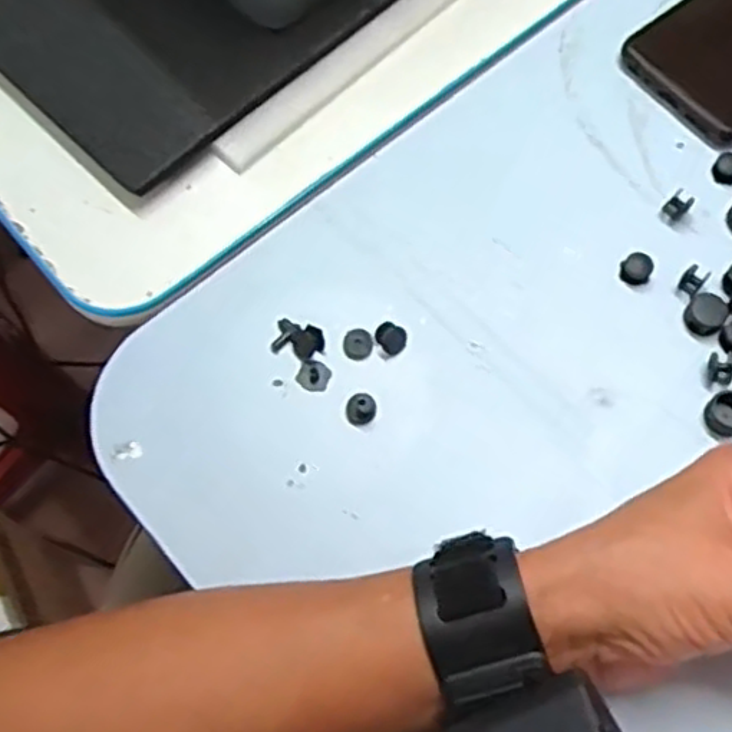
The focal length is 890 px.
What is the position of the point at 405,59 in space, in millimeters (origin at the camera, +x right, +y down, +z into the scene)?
(25, -190, 548)

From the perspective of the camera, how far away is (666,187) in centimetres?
42.2

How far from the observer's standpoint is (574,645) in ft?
0.942

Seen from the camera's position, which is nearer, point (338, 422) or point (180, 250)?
point (338, 422)

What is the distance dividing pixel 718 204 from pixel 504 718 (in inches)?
10.46

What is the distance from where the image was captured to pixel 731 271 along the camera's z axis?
1.287 feet

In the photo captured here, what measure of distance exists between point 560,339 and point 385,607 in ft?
0.508

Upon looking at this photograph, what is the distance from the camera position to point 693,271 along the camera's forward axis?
0.395 metres

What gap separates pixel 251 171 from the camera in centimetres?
52.2

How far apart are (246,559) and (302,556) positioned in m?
0.022

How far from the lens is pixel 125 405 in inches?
14.93

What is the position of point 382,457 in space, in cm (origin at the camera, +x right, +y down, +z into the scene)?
(0.7, 3.8, 37.7)

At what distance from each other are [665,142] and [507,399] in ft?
0.519

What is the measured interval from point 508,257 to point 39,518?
86.5cm

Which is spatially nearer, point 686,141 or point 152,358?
point 152,358

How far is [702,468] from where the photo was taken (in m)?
0.305

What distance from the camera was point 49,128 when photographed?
53.2 cm

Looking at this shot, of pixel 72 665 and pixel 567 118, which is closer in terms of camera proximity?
pixel 72 665

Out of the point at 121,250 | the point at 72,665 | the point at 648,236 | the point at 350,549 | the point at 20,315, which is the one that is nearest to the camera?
the point at 72,665

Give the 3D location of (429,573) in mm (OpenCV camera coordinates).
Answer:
(22, 70, 305)

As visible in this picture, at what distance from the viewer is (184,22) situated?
605mm

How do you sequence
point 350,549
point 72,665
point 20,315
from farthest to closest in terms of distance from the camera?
point 20,315 > point 350,549 > point 72,665

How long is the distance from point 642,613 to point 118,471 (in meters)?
0.213
